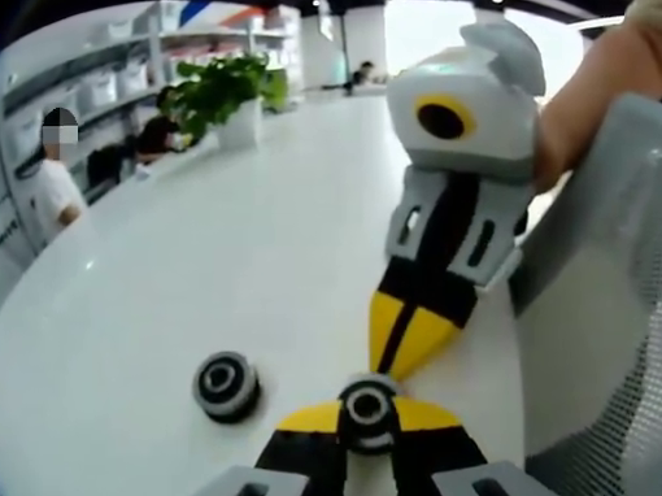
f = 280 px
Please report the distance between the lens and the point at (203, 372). 0.141 metres
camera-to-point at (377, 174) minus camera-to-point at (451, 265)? 0.263 metres
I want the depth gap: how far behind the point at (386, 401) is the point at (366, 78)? 4.046 metres
